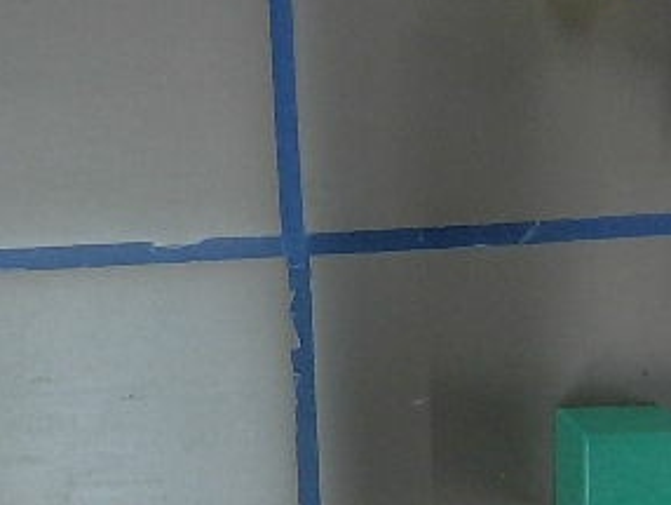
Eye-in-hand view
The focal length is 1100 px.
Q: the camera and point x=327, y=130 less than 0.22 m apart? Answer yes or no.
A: No.
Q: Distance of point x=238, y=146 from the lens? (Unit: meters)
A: 0.486 m.
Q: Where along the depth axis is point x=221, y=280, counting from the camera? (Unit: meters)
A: 0.493 m.
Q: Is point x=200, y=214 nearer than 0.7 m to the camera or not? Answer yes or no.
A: Yes.
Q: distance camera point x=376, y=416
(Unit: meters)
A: 0.504 m.
